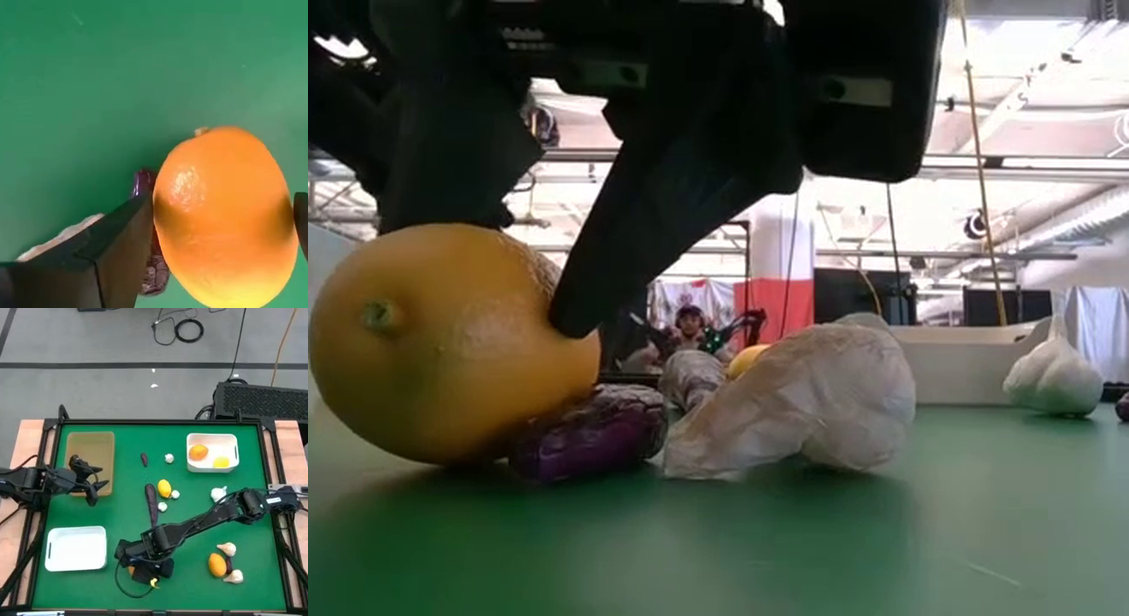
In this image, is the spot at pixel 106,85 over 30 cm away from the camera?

No

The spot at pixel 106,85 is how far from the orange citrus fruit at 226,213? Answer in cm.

8.9 cm

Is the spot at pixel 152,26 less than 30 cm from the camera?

Yes

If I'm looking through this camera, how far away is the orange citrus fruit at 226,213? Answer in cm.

9.0 cm

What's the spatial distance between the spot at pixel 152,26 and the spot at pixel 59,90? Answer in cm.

5.7 cm

